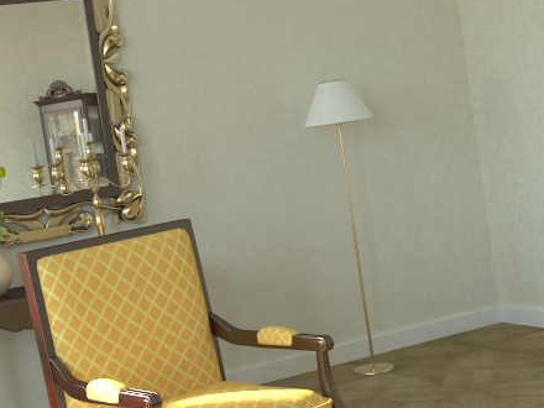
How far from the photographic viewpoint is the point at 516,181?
643cm

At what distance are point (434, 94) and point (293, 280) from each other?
143 cm

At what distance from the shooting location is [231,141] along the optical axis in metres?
5.88

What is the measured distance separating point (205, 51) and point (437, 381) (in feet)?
6.79

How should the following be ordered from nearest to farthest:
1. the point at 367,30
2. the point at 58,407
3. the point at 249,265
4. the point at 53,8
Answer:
the point at 58,407
the point at 53,8
the point at 249,265
the point at 367,30

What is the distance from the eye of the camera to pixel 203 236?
5791 mm

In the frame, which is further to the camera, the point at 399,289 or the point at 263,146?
the point at 399,289

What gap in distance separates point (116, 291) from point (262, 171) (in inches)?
104

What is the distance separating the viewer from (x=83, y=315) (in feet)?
10.9

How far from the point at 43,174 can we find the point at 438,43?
8.37 ft

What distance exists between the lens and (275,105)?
6007mm

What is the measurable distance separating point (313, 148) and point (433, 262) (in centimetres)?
103

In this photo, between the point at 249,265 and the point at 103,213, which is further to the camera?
the point at 249,265

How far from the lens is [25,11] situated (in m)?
5.28

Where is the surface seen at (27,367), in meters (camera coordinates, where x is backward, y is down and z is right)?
(-5.32, 0.81, -1.20)

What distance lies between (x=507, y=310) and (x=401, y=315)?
702mm

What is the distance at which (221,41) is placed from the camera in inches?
231

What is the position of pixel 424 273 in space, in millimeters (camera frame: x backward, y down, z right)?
(-6471, 405, 883)

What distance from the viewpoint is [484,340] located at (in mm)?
6270

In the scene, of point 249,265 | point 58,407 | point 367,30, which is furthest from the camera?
point 367,30

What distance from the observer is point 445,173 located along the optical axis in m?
6.55

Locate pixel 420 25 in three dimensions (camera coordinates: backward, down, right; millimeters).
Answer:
(-6481, -1044, 865)

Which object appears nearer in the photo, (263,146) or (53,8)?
(53,8)
